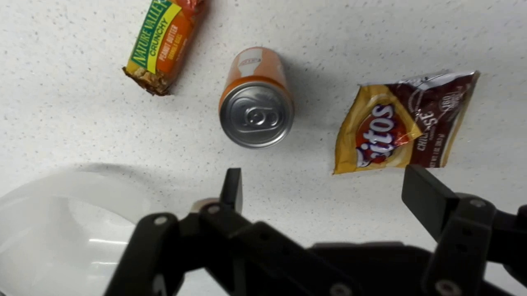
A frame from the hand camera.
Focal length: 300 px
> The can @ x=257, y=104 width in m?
My estimate is 0.048m.
